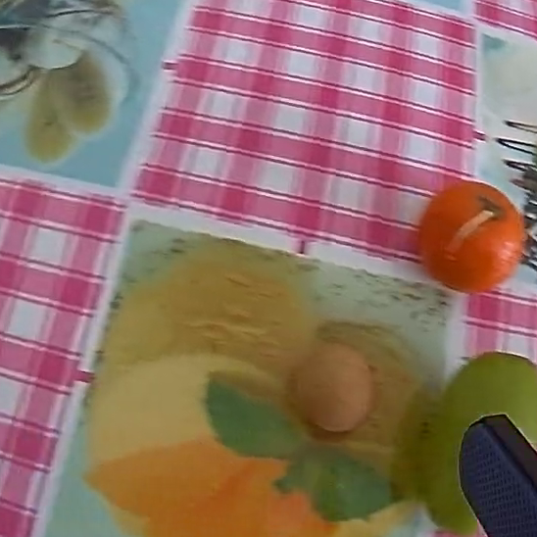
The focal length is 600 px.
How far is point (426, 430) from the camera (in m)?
0.18
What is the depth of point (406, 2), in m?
0.25
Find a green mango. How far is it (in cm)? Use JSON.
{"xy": [494, 389], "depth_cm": 15.6}
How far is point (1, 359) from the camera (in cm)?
19.0
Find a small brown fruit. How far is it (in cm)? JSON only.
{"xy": [330, 388], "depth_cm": 16.6}
